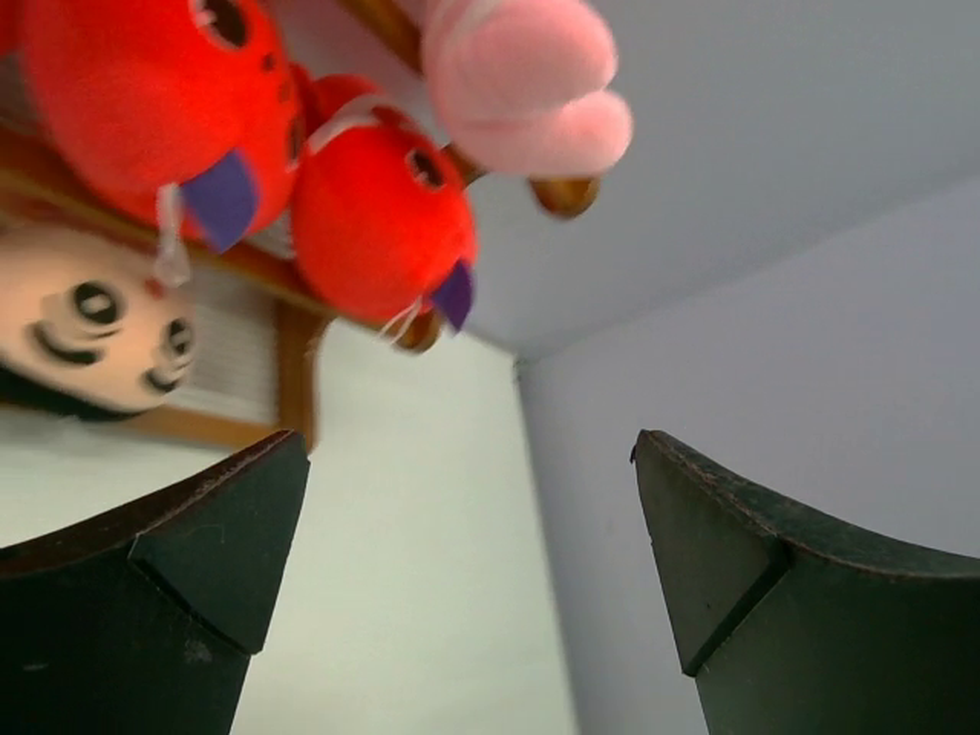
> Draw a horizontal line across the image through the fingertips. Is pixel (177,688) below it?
yes
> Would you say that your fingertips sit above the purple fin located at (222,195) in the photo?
no
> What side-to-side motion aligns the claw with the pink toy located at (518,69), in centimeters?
1.5 right
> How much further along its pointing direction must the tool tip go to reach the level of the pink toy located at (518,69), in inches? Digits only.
5.3
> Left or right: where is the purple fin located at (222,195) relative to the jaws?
left
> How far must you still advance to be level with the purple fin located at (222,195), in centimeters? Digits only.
11.5
